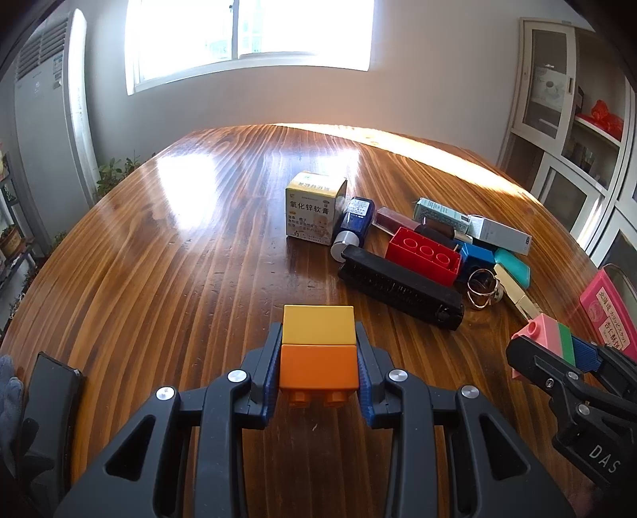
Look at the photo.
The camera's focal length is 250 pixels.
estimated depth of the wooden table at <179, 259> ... 20 cm
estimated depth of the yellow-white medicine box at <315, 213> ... 20 cm
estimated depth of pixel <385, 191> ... 32 cm
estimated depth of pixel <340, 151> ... 45 cm
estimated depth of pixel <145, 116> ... 95 cm
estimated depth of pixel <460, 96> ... 91 cm
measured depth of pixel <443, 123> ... 104 cm
